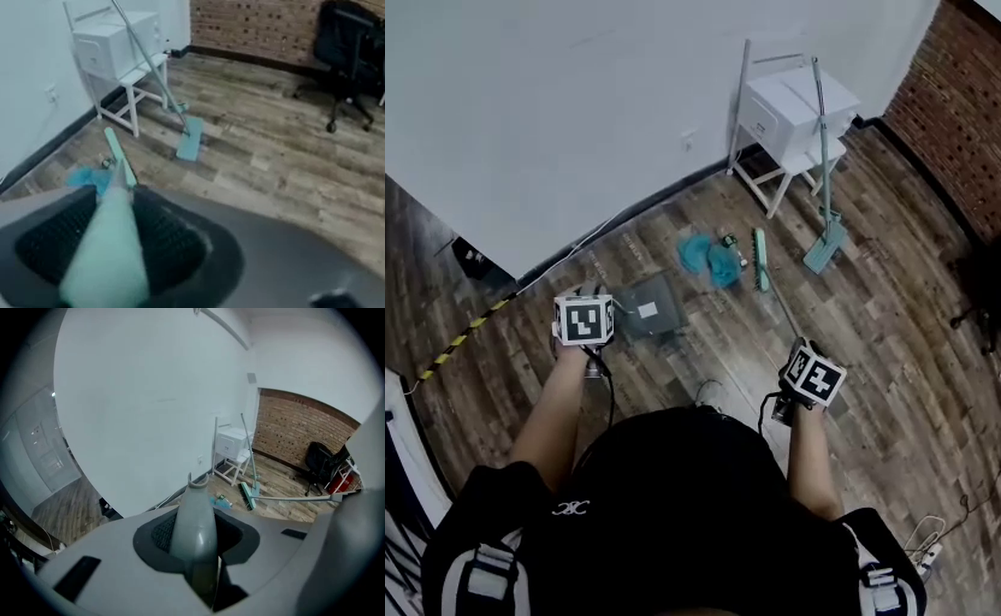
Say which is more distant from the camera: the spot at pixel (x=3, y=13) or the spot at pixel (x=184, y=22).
The spot at pixel (x=184, y=22).
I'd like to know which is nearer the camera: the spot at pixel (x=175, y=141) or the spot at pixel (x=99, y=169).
The spot at pixel (x=99, y=169).
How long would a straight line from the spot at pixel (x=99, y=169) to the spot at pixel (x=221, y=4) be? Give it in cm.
177.2 centimetres.
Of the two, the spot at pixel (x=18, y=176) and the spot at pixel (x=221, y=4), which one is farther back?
The spot at pixel (x=221, y=4).
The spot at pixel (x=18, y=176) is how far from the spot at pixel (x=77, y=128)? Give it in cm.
51.9 centimetres.
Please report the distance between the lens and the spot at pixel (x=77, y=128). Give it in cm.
116.8 centimetres.
